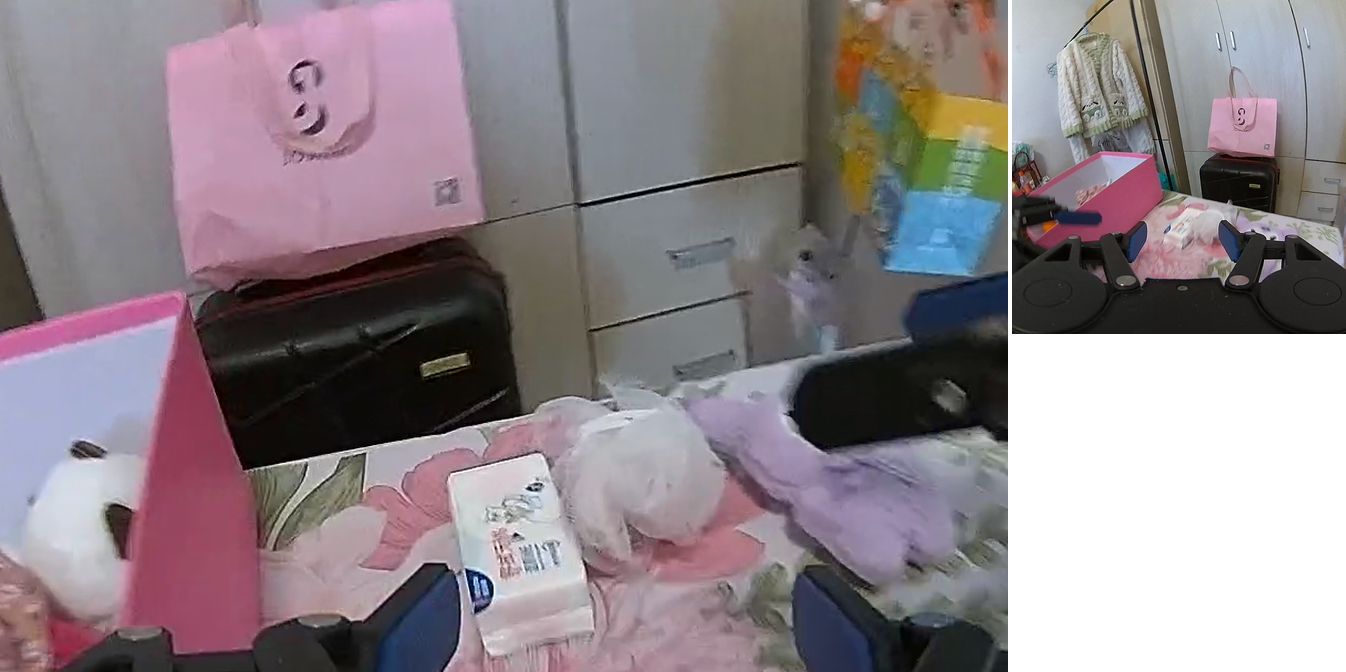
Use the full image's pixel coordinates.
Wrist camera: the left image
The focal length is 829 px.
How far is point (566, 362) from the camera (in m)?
1.147
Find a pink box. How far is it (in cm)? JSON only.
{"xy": [194, 501], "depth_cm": 23.5}
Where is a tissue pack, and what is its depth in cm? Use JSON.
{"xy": [518, 552], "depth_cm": 29.0}
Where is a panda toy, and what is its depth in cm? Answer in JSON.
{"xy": [75, 520], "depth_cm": 23.8}
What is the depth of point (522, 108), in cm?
94.3
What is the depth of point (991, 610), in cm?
27.8
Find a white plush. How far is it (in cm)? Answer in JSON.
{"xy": [642, 484], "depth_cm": 29.1}
